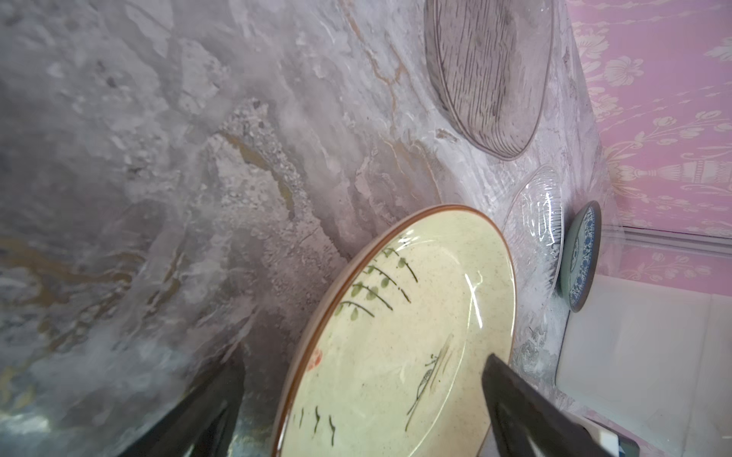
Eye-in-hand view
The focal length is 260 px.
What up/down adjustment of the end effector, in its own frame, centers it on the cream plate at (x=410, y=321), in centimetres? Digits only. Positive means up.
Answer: -3
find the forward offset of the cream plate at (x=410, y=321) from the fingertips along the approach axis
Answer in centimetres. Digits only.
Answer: 5
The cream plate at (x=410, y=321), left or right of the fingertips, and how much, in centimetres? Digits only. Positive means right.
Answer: 3
